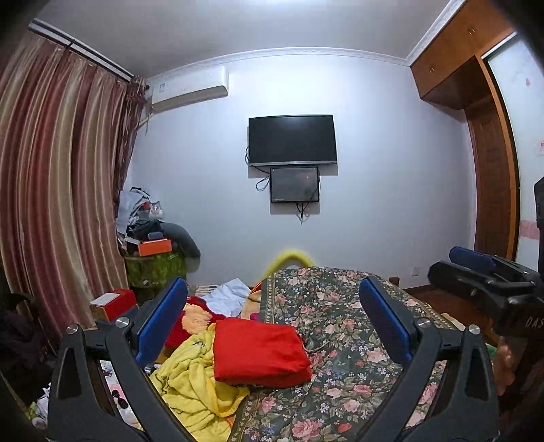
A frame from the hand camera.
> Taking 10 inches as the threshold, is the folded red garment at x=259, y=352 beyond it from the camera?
yep
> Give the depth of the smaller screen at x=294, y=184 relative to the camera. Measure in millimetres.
1695 millimetres
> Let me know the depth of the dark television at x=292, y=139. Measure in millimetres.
1670 millimetres
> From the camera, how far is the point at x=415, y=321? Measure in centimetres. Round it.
7 centimetres
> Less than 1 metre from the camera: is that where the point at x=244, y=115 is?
nope
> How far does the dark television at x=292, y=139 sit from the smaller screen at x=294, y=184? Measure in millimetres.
384 millimetres
